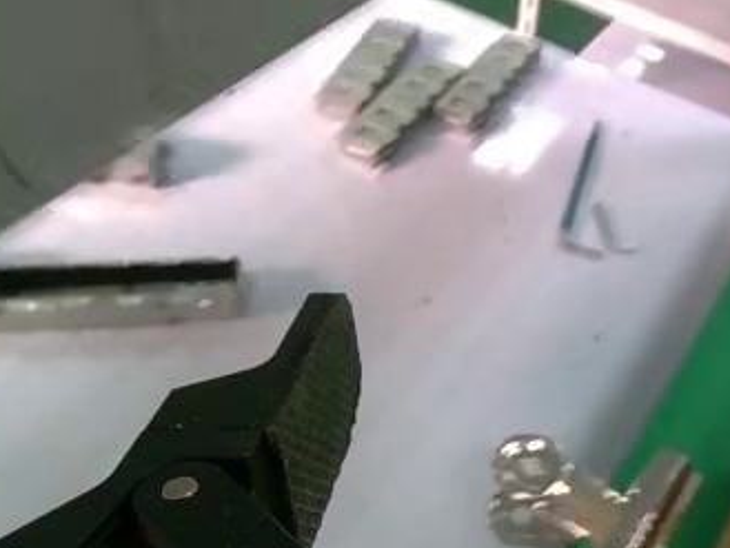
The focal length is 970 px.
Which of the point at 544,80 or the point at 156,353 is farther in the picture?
the point at 544,80

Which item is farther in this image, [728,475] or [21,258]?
[21,258]

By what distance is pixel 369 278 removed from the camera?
570 mm

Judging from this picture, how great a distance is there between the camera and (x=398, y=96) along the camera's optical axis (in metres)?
0.664

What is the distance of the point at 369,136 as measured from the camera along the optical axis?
0.634 meters

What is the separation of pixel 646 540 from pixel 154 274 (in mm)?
320

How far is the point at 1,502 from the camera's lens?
476mm

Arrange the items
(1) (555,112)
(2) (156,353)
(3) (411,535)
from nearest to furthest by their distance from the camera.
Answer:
(3) (411,535)
(2) (156,353)
(1) (555,112)

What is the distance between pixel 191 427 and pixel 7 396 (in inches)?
16.48

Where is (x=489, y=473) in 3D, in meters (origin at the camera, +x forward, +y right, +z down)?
(0.475, 0.062, 0.098)

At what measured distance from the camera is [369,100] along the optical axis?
0.667 metres

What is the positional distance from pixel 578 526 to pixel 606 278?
265 millimetres

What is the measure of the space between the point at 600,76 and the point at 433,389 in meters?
0.320

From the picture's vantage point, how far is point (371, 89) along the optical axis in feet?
2.196

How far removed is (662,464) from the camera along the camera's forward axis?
0.338 metres

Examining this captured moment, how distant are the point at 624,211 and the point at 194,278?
263 mm

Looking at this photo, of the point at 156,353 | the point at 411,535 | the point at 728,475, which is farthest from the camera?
the point at 156,353

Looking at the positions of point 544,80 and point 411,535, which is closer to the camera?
point 411,535

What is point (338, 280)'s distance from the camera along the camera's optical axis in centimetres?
56.9

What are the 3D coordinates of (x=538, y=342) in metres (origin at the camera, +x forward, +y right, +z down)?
(0.533, 0.097, 0.038)

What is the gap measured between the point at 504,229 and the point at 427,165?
0.075 metres

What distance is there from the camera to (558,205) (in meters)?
0.611

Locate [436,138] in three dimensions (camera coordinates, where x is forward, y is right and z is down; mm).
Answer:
(657, 50, -91)
